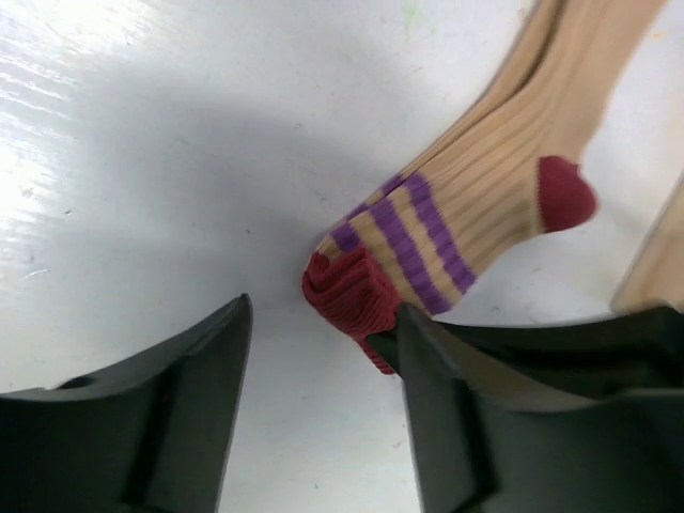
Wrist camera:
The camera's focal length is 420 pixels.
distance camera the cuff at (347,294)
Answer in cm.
18.3 cm
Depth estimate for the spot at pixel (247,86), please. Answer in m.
0.157 m
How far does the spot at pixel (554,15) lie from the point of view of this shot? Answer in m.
0.205 m
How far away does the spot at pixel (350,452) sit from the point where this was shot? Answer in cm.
25.5 cm
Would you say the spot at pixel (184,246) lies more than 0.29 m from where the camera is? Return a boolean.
false
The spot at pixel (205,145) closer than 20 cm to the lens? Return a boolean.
true
